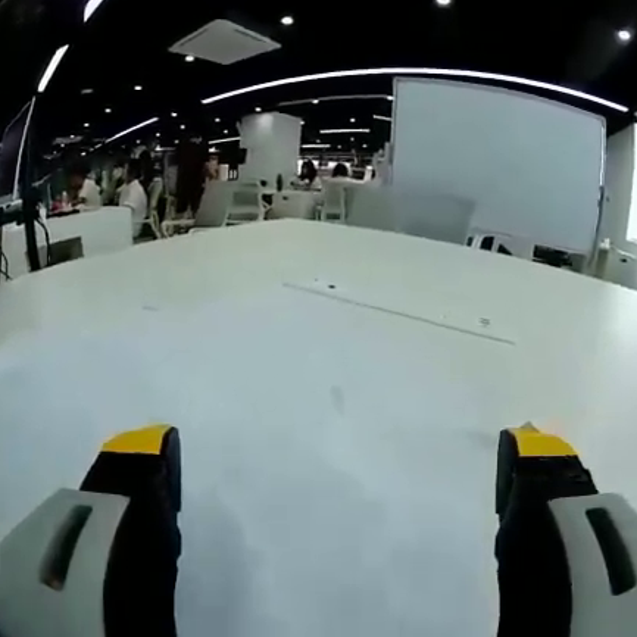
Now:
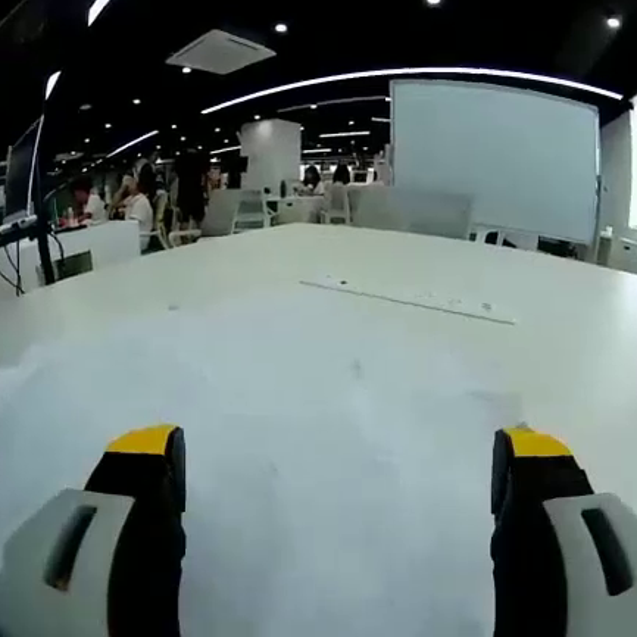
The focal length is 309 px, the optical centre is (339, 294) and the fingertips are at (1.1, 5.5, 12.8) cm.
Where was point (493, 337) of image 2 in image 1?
[489, 356]
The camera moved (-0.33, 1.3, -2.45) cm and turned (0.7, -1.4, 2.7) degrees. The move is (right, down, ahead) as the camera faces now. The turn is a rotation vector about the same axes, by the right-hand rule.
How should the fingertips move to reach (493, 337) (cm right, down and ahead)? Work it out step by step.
Match in image 1: (489, 356)
Lens distortion: too large to triangulate
Depth by eye ≈ 29.5 cm
Right of the camera ≈ 16.2 cm
Down from the camera ≈ 4.6 cm
Offset = (right, down, depth) − fingertips = (16.2, 4.6, 29.5) − (1.1, 5.5, 12.8) = (15.1, -0.9, 16.7) cm
Would the fingertips close on that exact spot? no
